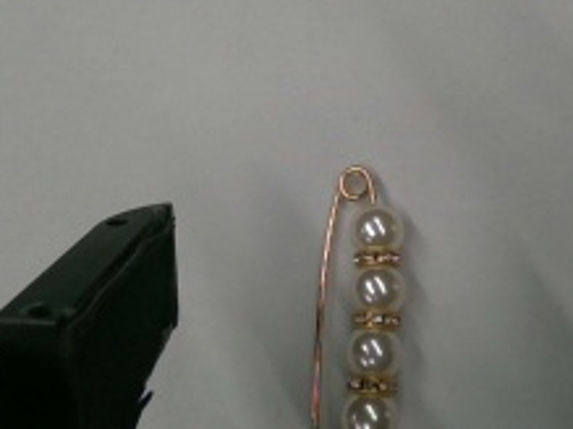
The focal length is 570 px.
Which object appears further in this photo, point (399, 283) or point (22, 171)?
point (22, 171)

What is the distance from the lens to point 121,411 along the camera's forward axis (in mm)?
79

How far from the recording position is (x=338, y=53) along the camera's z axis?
0.463 feet

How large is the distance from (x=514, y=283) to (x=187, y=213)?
77 millimetres

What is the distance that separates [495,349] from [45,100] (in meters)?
0.131

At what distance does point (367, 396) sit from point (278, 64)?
0.083 meters

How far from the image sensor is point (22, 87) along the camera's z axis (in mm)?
162

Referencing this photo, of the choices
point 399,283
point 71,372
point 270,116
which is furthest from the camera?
point 270,116

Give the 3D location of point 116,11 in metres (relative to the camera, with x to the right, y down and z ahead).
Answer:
(-0.047, -0.057, 0.161)

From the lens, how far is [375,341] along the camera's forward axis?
11.6 centimetres

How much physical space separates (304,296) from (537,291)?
0.162 feet

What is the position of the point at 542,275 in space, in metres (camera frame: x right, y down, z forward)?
(0.054, 0.013, 0.116)

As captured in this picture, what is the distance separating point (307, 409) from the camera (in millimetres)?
121

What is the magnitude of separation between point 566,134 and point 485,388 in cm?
5.8

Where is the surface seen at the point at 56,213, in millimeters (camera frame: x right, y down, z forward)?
(-58, 0, 149)

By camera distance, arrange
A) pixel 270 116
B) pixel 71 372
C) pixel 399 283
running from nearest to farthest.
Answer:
pixel 71 372
pixel 399 283
pixel 270 116

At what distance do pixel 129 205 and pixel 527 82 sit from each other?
100 millimetres

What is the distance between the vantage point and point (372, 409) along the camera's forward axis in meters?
0.113

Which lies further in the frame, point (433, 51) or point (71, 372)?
point (433, 51)

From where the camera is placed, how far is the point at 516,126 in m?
0.125

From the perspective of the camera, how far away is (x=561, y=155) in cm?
12.1

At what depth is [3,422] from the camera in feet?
0.226
